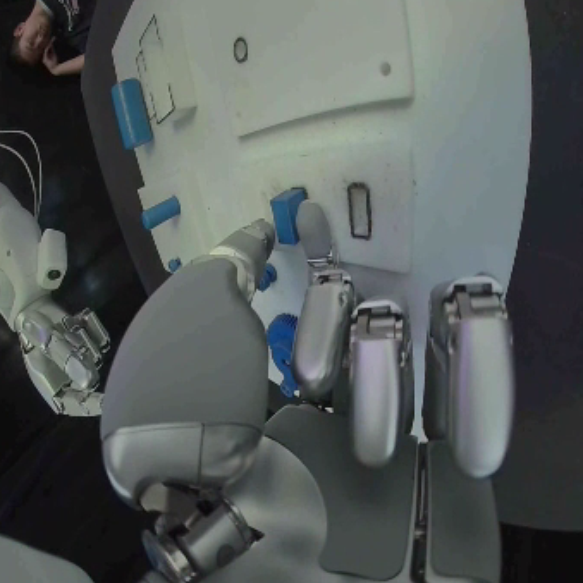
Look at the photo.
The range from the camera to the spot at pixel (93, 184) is 60.5 centimeters.
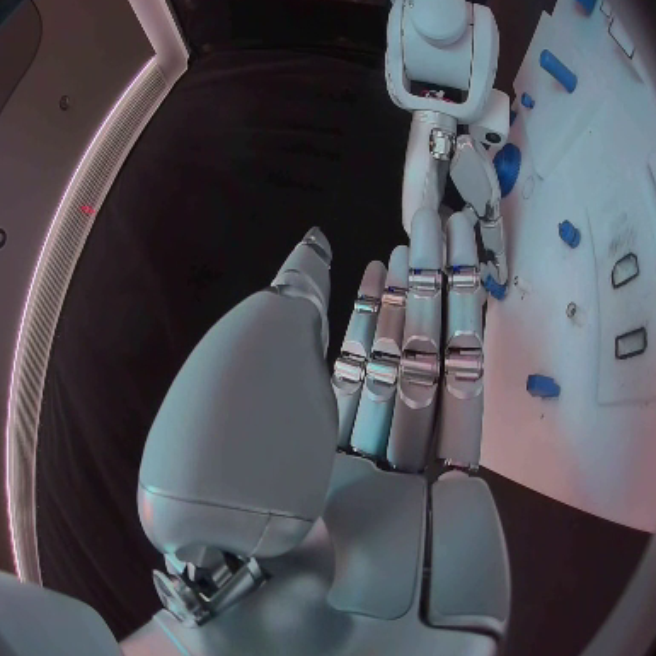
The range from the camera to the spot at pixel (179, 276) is 61.2 centimeters.
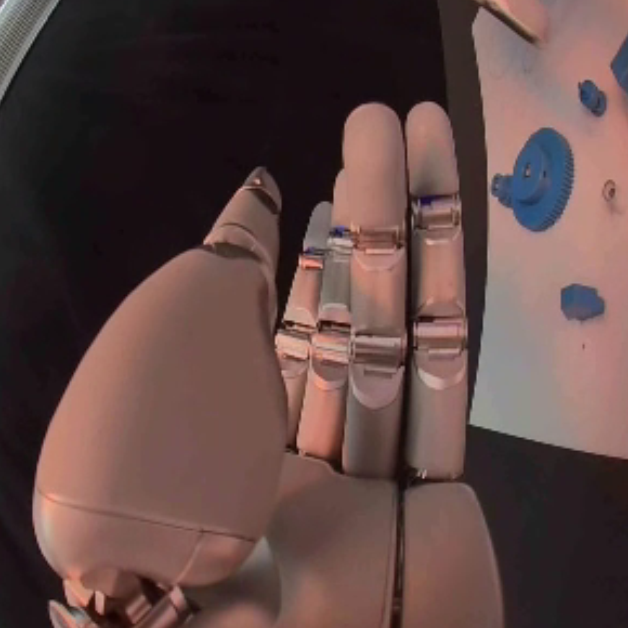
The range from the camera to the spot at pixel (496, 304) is 23.4 centimeters.
